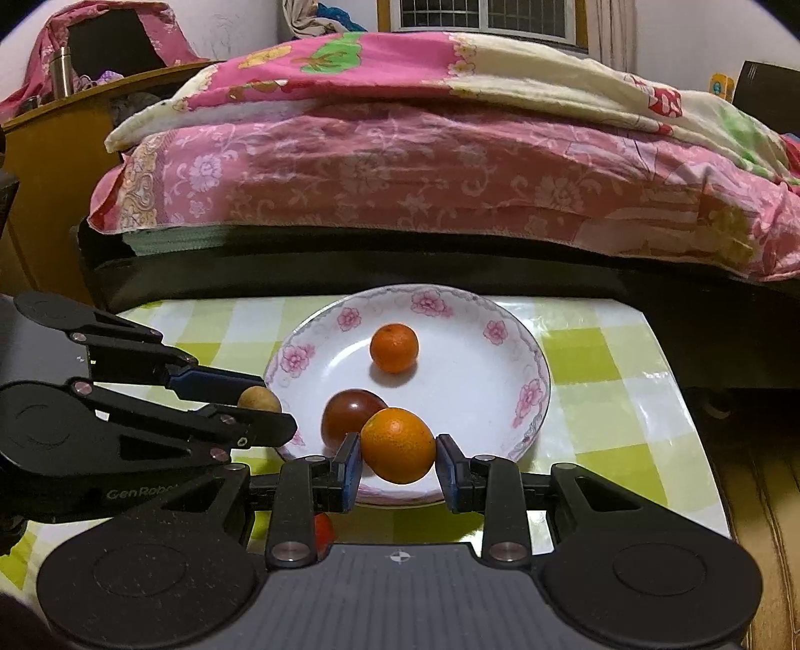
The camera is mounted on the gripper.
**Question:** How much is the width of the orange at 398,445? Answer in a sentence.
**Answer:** Measured across, the orange at 398,445 comes to 1.2 inches.

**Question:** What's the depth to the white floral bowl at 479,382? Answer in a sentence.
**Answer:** The white floral bowl at 479,382 is at a depth of 9.8 inches.

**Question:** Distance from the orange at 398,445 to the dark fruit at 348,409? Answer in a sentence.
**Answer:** The 3D distance between the dark fruit at 348,409 and the orange at 398,445 comes to 2.6 inches.

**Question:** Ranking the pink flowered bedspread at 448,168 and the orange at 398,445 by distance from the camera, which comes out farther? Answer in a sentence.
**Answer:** Comparing the pink flowered bedspread at 448,168 with the orange at 398,445, the object at greater depth is the pink flowered bedspread.

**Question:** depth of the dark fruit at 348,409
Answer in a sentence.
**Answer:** The distance from the camera to the dark fruit at 348,409 is 7.8 inches.

